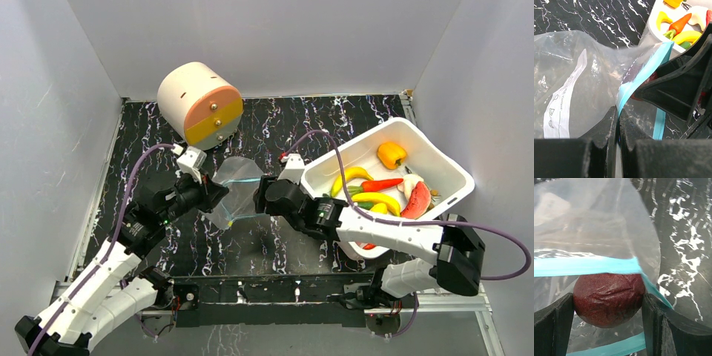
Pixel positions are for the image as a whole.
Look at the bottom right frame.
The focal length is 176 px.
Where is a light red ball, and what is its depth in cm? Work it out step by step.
Pixel: (609, 297)
Opposite edges: (573, 300), (642, 300)
Span in pixels = 642 - 573 = 69 px
Real span: about 5.2 cm
Distance = focal length * real span / span in pixels = 176 * 5.2 / 69 = 13.3 cm
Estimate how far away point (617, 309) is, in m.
0.127
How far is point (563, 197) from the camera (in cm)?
37.7
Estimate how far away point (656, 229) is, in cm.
30.0
